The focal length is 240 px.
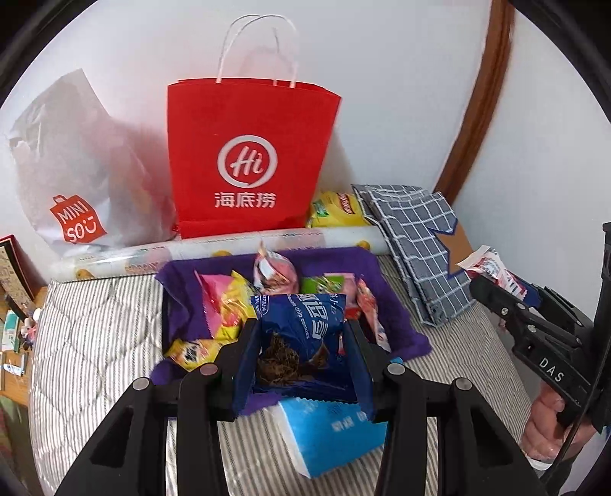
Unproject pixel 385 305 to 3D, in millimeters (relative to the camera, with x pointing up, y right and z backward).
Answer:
(-62, 129, -343)

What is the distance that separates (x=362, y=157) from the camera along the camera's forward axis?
48.1 cm

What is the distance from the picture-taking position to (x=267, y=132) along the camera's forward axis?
0.276m

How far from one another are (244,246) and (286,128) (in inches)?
7.17

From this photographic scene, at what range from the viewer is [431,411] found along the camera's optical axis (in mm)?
62

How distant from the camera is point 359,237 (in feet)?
1.370

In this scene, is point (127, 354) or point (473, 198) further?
point (473, 198)

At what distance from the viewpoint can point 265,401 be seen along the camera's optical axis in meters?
0.212

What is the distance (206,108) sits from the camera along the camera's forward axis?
0.225 m

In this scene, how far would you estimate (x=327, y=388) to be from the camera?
101 mm

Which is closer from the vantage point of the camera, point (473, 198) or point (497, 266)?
point (497, 266)

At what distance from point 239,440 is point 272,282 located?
19.6cm

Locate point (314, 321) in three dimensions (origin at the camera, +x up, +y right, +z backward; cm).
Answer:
(-2.8, 0.6, -11.4)

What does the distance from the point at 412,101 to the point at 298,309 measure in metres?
0.545

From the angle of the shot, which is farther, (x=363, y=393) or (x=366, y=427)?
(x=366, y=427)

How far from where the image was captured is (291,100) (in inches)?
9.69

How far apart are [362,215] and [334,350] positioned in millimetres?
424

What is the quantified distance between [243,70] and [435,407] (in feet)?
1.502

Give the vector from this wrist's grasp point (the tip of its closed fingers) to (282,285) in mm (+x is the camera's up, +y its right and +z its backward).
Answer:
(10, -23, -165)

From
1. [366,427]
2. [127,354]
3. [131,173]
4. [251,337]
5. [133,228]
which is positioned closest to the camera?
[251,337]

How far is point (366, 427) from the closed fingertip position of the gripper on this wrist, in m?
0.152

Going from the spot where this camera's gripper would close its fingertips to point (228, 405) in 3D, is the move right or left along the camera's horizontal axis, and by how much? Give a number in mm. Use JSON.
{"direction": "left", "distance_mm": 23}

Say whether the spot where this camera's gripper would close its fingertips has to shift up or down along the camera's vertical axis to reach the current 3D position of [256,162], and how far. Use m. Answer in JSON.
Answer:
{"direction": "up", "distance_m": 0.181}

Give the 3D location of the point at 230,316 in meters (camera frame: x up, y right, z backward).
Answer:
(-0.059, -0.082, -0.258)

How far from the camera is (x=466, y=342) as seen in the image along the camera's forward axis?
1.153 feet

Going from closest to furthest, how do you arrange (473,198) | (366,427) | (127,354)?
(366,427) < (127,354) < (473,198)

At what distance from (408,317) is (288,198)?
0.263m
